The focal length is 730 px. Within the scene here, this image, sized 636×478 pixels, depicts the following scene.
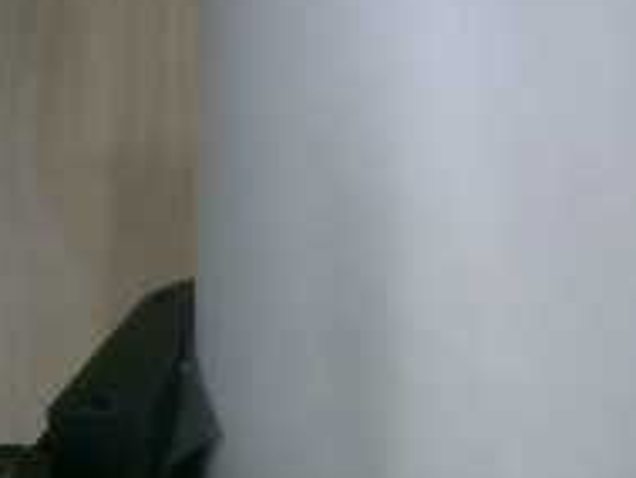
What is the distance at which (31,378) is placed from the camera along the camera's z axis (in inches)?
5.37

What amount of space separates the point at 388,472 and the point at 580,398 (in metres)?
0.016

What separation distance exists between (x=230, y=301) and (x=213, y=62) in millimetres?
22

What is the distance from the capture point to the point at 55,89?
16.4 cm

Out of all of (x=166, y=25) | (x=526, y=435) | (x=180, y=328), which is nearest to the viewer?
(x=526, y=435)

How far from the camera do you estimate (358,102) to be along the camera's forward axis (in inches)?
2.26

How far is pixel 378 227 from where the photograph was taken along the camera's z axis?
0.056 m

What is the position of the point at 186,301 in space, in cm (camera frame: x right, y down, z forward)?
(-1.4, 0.7, 8.2)

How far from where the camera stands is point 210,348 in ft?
0.217

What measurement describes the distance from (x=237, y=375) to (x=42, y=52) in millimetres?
129

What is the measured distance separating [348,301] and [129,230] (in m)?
0.102

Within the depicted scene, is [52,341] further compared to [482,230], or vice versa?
[52,341]

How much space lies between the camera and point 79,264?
0.147 metres

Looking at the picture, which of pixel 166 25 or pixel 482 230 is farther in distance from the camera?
pixel 166 25

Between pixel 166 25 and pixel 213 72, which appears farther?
pixel 166 25

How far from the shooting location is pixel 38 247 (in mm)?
148

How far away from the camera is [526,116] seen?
5.5cm

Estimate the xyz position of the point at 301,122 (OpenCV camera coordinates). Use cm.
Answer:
(-0.1, -0.9, 5.9)

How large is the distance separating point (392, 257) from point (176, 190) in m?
0.106

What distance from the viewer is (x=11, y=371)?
0.449ft

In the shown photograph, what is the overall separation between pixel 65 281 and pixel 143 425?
0.093 metres

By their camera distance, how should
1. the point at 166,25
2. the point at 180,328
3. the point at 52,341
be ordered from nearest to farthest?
the point at 180,328, the point at 52,341, the point at 166,25

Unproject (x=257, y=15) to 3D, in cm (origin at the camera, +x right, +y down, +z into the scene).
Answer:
(-0.5, -1.9, 6.3)
